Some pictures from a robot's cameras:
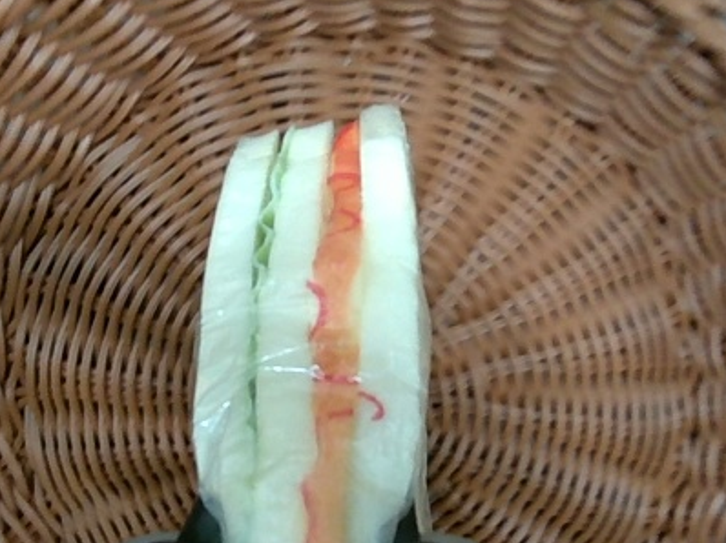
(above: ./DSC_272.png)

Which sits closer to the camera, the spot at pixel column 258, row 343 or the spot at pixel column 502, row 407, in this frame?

the spot at pixel column 258, row 343

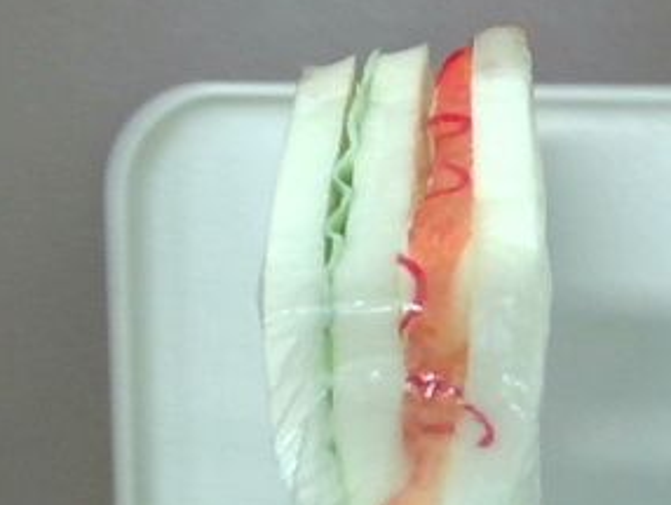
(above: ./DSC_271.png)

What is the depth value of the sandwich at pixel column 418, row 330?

14.1 centimeters

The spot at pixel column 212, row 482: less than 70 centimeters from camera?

yes

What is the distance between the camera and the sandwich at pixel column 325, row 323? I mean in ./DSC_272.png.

15.0 centimeters

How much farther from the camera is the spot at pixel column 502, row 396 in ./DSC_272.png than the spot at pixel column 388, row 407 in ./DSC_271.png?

8.4 centimeters

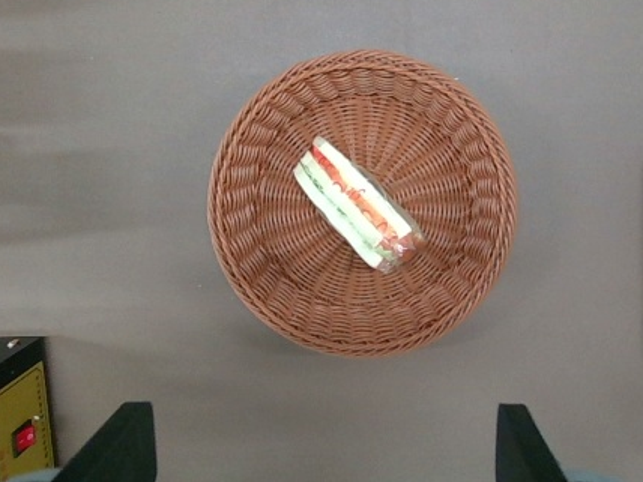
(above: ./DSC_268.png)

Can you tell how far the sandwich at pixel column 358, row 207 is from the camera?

50.9 centimeters

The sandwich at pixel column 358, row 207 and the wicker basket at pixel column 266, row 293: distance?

14.3 centimeters

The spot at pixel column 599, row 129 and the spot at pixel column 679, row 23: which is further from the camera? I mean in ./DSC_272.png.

the spot at pixel column 599, row 129

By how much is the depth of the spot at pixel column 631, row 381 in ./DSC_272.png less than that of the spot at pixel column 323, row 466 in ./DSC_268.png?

44.4 centimeters

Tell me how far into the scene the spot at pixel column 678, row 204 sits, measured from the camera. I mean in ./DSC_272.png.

20.7 centimeters

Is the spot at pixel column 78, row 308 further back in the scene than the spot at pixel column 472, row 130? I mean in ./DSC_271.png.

yes

